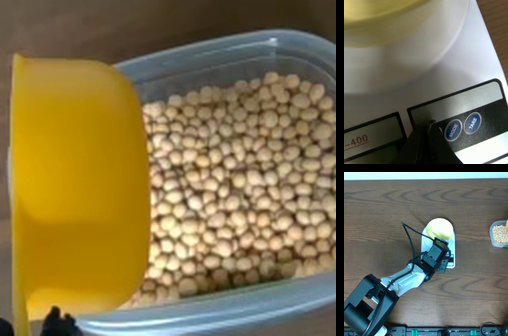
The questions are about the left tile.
Input: I'm trying to figure out if pixel 272,222 or pixel 335,27 is closer to the camera. Which?
Output: pixel 272,222
Input: What depth does the camera see pixel 320,266 at, in inches? A rough figure will do. Leave out the unit.
Output: 11
Input: Out of pixel 4,37 and pixel 191,318, which is closer in?
Output: pixel 191,318
Input: Is the gap between the camera and pixel 288,250 smaller than 16 in? Write 1 for yes and 0 for no.
Output: 1
Input: Pixel 298,175: more than 7 in from the lens or not? Write 1 for yes and 0 for no.
Output: 1
Input: What's the distance between pixel 320,266 and pixel 191,318, in inches? A rough figure will do. Leave out the unit.
Output: 2
